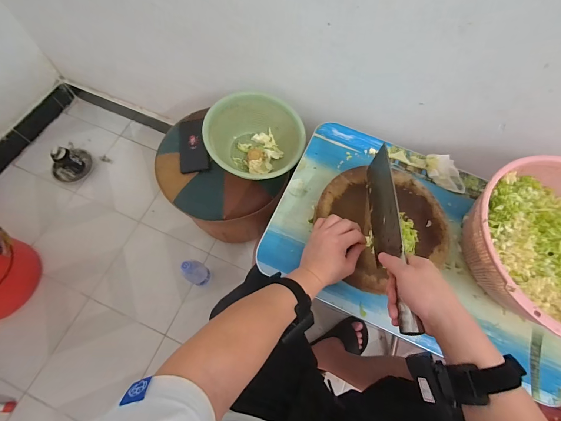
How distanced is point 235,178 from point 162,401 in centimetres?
49.8

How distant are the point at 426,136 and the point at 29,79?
141.2 cm

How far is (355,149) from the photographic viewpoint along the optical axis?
2.013ft

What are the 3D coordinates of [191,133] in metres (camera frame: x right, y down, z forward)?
(-0.237, -0.206, 0.726)

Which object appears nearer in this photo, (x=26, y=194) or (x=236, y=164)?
(x=236, y=164)

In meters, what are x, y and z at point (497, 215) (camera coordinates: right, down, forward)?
(0.368, 0.009, 0.460)

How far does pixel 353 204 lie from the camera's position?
523 mm

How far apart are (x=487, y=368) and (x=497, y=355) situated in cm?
2.0

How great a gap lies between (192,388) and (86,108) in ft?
4.46

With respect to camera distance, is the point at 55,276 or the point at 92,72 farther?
the point at 92,72

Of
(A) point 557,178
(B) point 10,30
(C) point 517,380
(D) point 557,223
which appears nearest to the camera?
(C) point 517,380

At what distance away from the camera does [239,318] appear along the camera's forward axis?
310mm

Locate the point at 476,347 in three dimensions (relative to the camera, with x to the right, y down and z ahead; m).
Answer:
(0.203, 0.142, 0.281)

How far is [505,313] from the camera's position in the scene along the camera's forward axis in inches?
19.51

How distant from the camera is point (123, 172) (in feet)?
3.67

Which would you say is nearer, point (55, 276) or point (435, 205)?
point (435, 205)

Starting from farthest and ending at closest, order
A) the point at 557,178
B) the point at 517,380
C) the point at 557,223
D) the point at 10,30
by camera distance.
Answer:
the point at 10,30, the point at 557,178, the point at 557,223, the point at 517,380

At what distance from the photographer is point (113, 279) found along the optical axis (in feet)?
3.15

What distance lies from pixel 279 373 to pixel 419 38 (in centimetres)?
64.9

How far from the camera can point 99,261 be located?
38.88 inches

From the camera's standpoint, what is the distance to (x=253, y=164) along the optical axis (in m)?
0.67

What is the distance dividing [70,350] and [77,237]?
1.239ft

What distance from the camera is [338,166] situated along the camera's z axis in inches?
23.56
